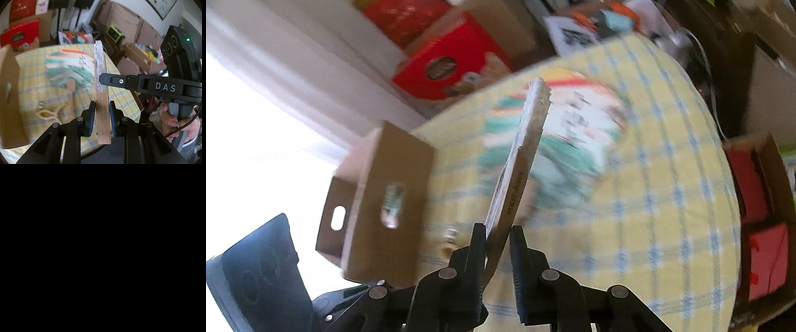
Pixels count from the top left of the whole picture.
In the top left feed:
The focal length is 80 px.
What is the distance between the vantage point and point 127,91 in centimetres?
31.1

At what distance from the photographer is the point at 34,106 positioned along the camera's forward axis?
0.523 ft

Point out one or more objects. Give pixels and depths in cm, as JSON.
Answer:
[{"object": "folded wooden hand fan", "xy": [102, 90], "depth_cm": 12.7}, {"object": "brown sofa", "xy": [129, 23], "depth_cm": 77.3}, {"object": "open painted fan", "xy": [71, 67], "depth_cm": 27.0}, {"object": "yellow checked tablecloth", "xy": [120, 103], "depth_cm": 26.9}]

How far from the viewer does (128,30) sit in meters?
0.824

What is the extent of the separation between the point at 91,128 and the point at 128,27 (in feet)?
3.533

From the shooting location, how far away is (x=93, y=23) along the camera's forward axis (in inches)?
33.52

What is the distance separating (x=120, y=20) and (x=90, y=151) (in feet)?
3.469

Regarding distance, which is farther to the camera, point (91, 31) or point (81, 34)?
point (91, 31)

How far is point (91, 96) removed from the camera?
0.244 metres

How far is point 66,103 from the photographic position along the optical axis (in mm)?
204

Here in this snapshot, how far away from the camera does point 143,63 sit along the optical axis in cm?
77.8

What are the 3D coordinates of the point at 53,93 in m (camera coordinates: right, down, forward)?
(-0.136, 0.033, 0.203)

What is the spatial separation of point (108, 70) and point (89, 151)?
0.299m

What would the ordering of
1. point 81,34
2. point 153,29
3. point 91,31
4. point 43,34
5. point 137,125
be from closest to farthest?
point 137,125, point 43,34, point 81,34, point 91,31, point 153,29

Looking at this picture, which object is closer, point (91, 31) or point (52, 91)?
point (52, 91)

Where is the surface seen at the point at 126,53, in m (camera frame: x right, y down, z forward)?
(0.277, -0.318, 0.834)

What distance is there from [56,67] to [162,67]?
1.656 meters

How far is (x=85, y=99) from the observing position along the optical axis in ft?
0.765
